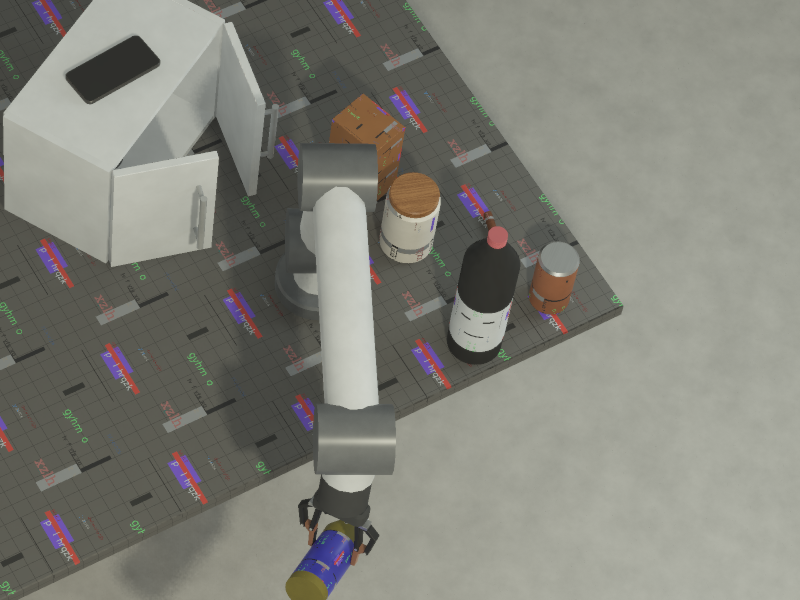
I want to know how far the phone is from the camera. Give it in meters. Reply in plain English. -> Looks like 4.89 meters.
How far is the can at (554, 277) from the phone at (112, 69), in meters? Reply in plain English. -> About 0.76 meters apart.
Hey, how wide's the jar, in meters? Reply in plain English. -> I'd estimate 0.09 meters.
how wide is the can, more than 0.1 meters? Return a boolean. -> False
